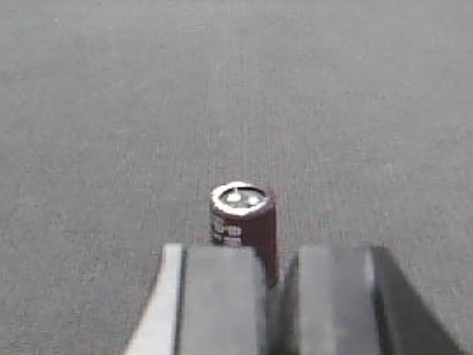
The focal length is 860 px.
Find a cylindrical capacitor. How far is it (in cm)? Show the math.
Location: (245, 217)
Edge pixels: (210, 233), (276, 233)
Span in the image = 276 - 210 = 66 px
Real span ≈ 3.0 cm
Distance = focal length · real span / span in the image = 860 · 3.0 / 66 = 39.1 cm
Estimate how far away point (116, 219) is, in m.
0.441
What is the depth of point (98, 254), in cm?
41.2
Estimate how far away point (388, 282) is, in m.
0.104
